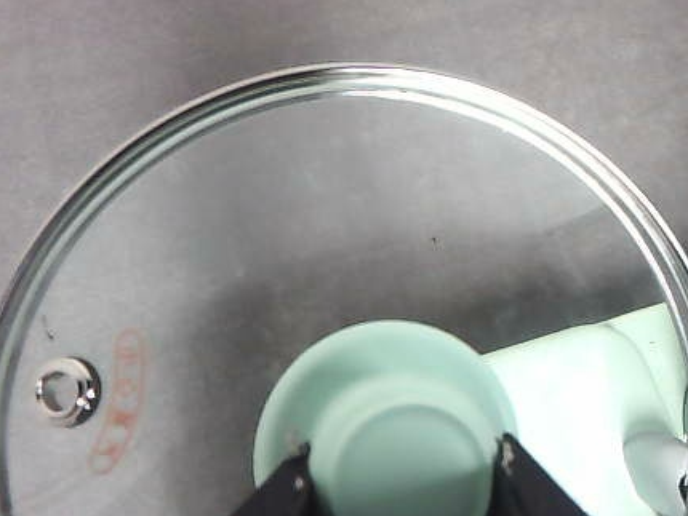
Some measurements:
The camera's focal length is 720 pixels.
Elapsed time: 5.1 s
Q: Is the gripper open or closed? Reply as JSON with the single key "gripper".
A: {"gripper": "open"}
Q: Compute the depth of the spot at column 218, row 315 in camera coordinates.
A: roughly 43.6 centimetres
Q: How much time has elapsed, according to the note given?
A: 5.1 s
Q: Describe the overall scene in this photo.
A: A round, clear glass lid with a shiny metal rim fills most of the view, seen from above over a grey surface. It has a pale green knob in the middle, a small metal-ringed vent and a faint reddish marking on the left. Dark gripper tips reach in at the bottom beside the knob, and a pale green object shows through the glass at the lower right.
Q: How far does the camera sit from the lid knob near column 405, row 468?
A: roughly 10.0 centimetres
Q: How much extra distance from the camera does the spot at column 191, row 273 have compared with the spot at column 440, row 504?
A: roughly 34.4 centimetres
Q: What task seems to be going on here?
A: Gripping a glass lid by its knob
